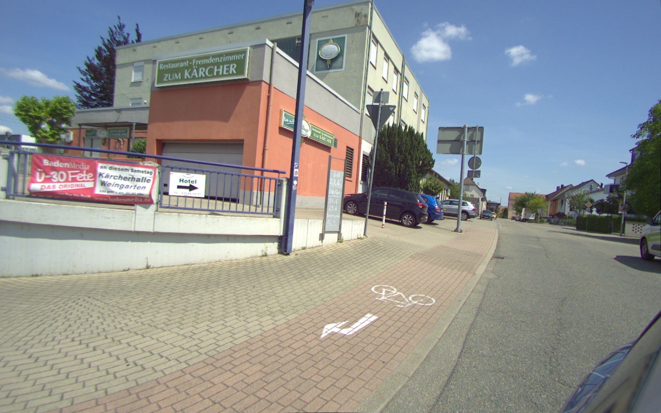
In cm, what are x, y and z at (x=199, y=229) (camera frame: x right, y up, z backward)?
(-231, -48, -625)

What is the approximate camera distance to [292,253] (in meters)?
7.08

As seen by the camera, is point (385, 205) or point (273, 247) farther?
point (385, 205)

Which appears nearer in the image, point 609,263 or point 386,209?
point 609,263

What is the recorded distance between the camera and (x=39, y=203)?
18.7 feet

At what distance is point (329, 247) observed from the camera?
25.5 feet

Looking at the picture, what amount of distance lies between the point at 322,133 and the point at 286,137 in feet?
8.29

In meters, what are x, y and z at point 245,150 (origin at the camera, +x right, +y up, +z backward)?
(-2.66, 1.67, -11.33)

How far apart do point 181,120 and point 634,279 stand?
1393cm

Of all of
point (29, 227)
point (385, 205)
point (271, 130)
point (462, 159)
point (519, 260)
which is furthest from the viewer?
point (462, 159)

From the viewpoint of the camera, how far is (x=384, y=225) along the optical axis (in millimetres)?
12459

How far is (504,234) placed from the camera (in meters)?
16.4

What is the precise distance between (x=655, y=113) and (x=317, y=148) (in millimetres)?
21952

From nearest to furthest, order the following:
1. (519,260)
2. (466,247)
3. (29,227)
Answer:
(29,227) → (519,260) → (466,247)

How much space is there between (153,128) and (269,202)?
8.94 metres

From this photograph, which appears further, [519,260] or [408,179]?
[408,179]

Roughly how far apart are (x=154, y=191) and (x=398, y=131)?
16.0 meters

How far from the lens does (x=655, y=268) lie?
863cm

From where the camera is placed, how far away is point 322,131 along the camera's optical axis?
1476cm

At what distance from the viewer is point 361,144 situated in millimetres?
19058

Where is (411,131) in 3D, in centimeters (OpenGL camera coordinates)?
(502, 403, -2019)

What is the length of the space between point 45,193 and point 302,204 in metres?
8.83

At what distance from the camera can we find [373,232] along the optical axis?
34.0ft
